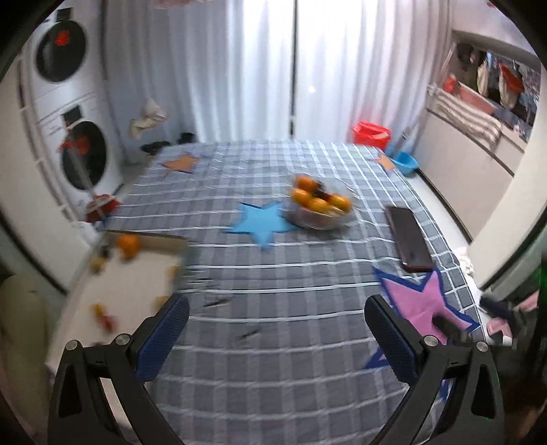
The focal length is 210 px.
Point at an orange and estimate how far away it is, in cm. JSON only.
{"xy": [342, 203], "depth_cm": 34.1}
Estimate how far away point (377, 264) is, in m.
0.315
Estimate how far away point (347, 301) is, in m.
0.274
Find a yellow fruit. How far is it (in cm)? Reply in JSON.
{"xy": [299, 195], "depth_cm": 35.6}
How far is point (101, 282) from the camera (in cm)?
26.9
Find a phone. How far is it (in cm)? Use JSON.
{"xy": [411, 244], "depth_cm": 33.6}
